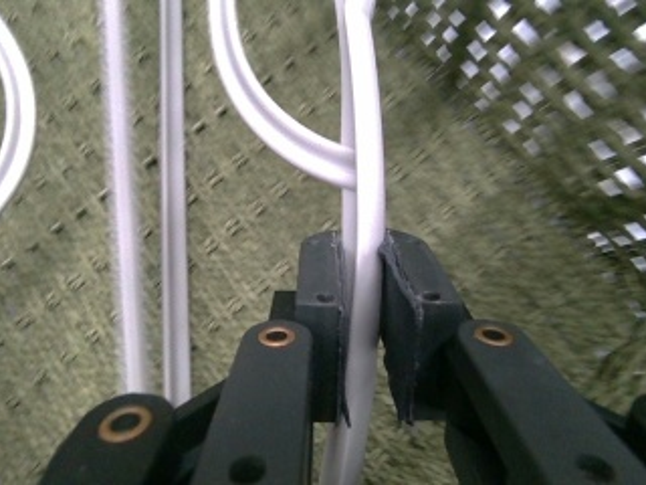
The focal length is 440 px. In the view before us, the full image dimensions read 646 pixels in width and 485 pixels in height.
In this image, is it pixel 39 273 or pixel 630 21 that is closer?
pixel 630 21

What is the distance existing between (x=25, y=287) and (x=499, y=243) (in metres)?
0.20

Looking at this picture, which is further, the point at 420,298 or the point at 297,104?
the point at 297,104

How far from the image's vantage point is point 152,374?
6.78 inches

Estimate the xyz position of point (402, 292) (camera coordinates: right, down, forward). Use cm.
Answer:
(1.5, 0.9, 8.1)

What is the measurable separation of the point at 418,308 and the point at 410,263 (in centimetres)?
1.5

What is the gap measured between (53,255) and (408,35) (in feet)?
0.59

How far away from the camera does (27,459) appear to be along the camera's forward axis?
16.4cm

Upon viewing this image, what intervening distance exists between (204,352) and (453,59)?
0.16 metres

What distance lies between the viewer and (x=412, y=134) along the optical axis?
0.634ft

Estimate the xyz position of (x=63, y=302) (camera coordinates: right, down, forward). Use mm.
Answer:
(-106, 24, 175)

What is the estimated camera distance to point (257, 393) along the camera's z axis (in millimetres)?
59

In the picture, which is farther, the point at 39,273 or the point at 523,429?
the point at 39,273

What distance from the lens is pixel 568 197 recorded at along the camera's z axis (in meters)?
0.18

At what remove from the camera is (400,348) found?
82mm

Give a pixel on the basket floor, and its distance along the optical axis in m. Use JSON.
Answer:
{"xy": [511, 263], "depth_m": 0.184}

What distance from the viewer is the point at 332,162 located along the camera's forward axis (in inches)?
3.78

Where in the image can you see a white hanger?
(362, 182)

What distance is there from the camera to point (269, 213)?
18.5 centimetres
